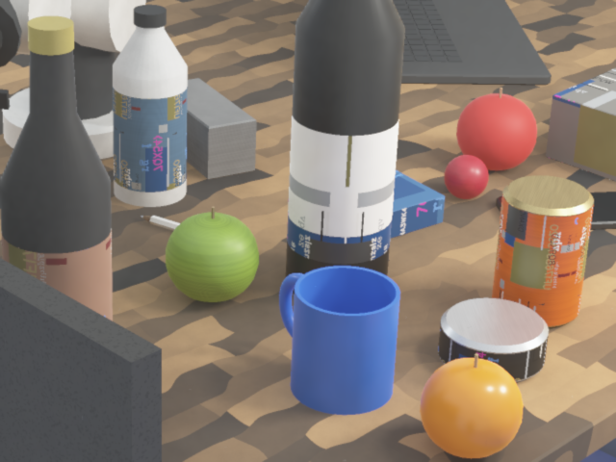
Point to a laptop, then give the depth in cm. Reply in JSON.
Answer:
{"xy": [467, 44], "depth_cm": 193.8}

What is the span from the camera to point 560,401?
1.238 meters

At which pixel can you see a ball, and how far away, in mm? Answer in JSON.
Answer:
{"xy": [466, 177], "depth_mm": 1539}

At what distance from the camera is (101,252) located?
111.7 centimetres

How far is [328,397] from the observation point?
1.203 metres

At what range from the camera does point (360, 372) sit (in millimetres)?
1193

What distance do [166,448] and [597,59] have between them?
3.209 ft

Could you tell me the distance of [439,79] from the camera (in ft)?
6.047

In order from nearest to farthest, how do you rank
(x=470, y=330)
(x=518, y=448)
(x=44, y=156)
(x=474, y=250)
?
1. (x=44, y=156)
2. (x=518, y=448)
3. (x=470, y=330)
4. (x=474, y=250)

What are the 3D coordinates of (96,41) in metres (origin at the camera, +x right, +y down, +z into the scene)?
(-0.205, -0.183, 1.566)

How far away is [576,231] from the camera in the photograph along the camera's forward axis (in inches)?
51.25

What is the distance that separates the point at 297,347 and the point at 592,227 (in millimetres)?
420

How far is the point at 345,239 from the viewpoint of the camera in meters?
1.333

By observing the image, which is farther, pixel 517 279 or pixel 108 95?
pixel 108 95

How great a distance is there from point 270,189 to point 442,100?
0.316 metres

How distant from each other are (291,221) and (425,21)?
71.5 cm

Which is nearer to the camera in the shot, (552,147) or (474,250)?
(474,250)

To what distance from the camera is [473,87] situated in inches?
72.59

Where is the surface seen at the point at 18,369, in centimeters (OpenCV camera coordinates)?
(-15.6, 7.4, 87.2)
